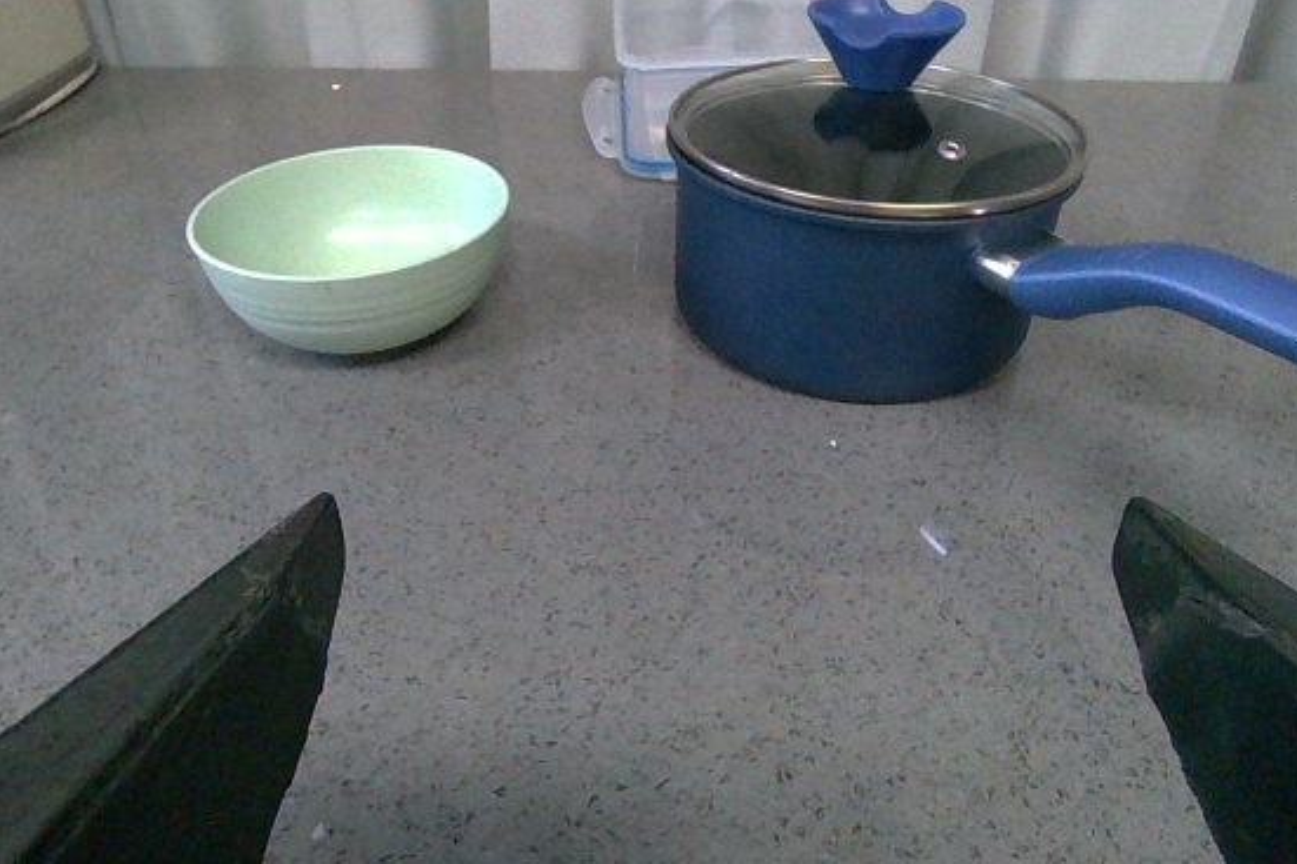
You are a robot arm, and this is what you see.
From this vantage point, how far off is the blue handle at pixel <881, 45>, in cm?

34.8 centimetres

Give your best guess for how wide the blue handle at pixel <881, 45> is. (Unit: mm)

46 millimetres

